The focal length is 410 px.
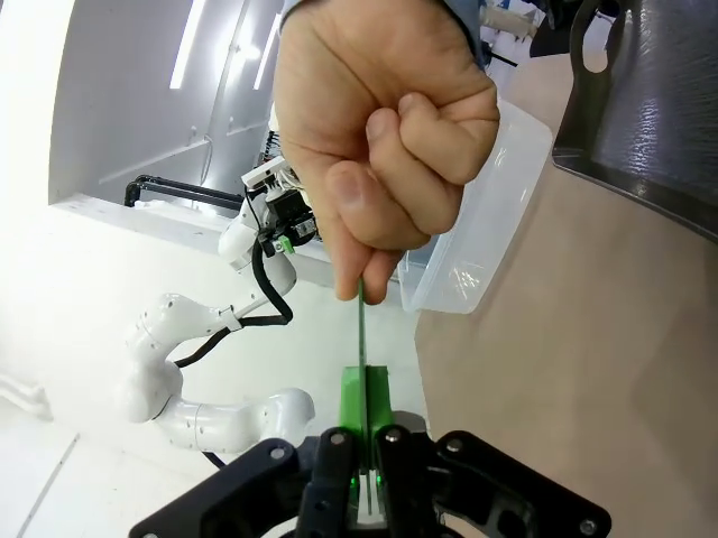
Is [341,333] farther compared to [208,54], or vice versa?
[208,54]

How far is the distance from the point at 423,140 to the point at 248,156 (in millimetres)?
5661

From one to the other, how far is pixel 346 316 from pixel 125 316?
1.197m

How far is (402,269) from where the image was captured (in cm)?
66.3

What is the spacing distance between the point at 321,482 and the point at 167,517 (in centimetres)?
3.7

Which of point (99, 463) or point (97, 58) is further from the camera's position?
point (99, 463)

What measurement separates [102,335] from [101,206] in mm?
734

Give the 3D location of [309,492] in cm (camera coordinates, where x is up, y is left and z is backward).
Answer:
(-4.9, 1.1, -8.3)

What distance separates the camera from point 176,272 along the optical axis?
1.799 metres

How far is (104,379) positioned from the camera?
7.027 feet

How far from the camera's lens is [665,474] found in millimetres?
184

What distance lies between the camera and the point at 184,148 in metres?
3.220

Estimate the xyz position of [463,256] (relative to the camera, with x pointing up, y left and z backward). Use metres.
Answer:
(0.028, -0.135, -0.514)

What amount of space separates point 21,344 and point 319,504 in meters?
3.086

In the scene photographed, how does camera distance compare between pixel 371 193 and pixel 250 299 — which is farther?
pixel 250 299

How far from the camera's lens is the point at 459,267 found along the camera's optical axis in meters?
0.523

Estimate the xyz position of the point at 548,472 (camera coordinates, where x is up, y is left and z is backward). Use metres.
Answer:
(-0.175, -0.169, -0.309)

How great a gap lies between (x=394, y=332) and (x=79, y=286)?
1.705 metres

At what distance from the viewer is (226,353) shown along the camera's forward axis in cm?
195.7

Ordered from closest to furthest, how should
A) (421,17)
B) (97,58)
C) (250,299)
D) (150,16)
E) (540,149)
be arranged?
1. (421,17)
2. (540,149)
3. (250,299)
4. (97,58)
5. (150,16)

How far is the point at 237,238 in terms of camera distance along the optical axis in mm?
721

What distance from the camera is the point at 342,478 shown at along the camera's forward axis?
8.8 cm

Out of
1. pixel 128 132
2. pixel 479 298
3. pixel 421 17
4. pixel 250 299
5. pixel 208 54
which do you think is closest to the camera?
pixel 421 17
